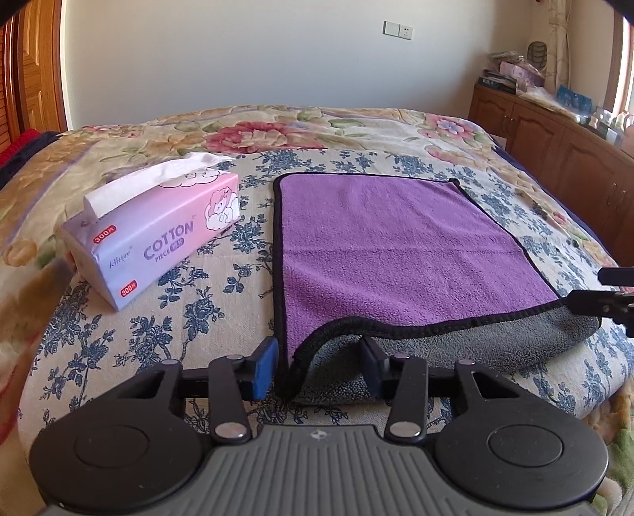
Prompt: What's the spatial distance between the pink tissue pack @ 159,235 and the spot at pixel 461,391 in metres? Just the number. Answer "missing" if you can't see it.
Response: 0.210

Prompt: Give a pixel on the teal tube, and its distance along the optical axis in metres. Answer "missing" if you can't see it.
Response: missing

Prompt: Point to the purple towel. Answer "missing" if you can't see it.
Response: 397,246

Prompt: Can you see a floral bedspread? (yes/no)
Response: yes

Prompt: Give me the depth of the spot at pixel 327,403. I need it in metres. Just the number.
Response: 0.139

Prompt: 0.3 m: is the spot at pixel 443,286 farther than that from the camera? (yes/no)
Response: no

